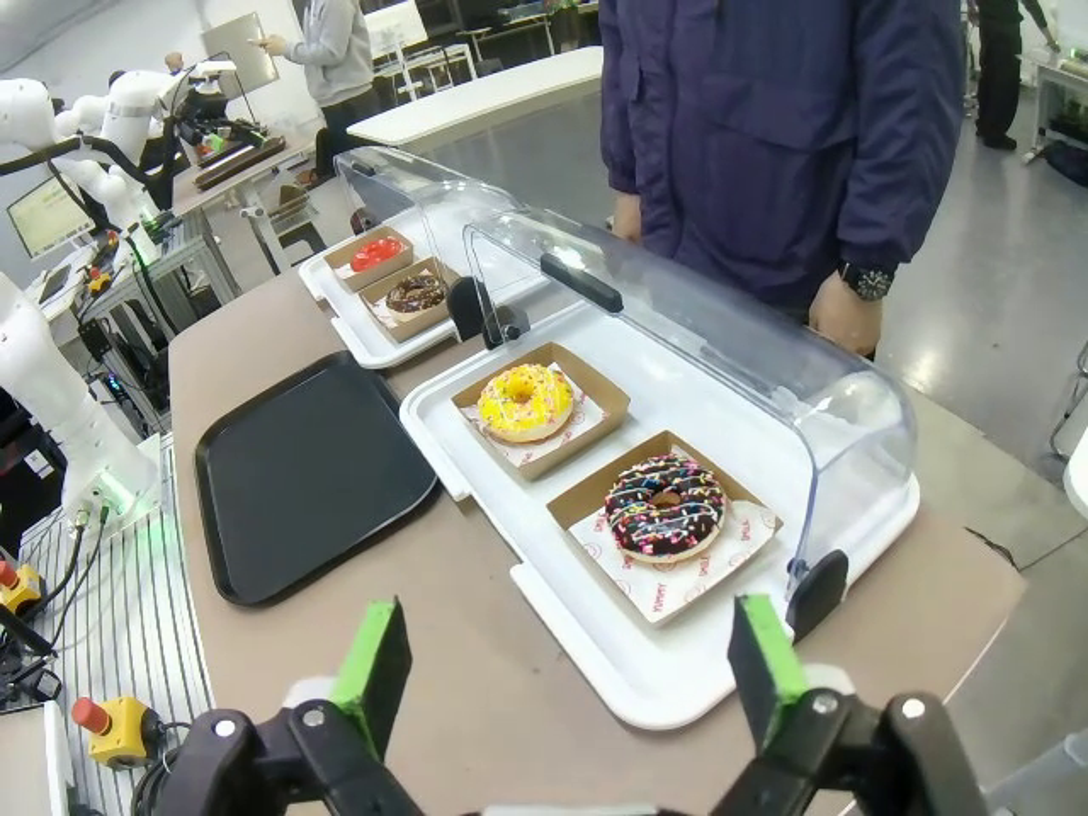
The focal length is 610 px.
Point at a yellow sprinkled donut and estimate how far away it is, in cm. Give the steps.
Location: (527, 403)
Opposite edges: (481, 419), (572, 388)
Size in pixels = sqrt((572 - 481)^2 + (419 - 388)^2) = 96 px
Physical size: about 9.2 cm
Distance from the camera = focal length * physical size / size in pixels = 610 * 9.2 / 96 = 58.5 cm
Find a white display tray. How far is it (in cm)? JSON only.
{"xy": [658, 675], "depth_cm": 39.3}
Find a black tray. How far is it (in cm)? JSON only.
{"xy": [311, 466], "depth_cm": 64.9}
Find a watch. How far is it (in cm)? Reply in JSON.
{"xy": [871, 281], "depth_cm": 60.3}
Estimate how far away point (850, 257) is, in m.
0.598
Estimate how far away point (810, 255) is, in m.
0.660
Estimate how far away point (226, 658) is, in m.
0.478
